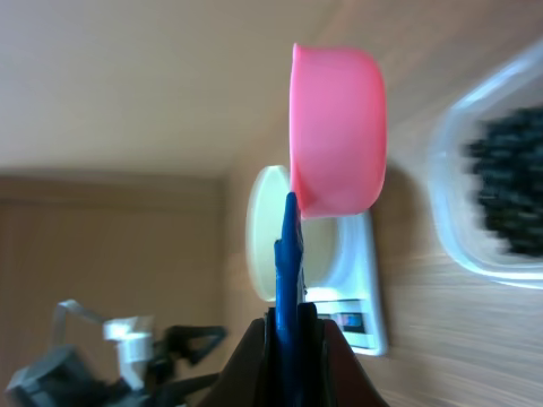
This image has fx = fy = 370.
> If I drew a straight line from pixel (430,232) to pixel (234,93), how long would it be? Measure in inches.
Approximately 21.1 in.
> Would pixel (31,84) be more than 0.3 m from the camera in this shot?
Yes
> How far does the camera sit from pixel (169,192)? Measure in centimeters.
Maybe 121.1 cm.
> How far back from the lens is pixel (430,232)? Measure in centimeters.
Depth: 34.0 cm.
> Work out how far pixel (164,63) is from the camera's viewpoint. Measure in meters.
It's about 0.657 m away.
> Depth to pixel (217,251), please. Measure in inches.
47.7 in, roughly.
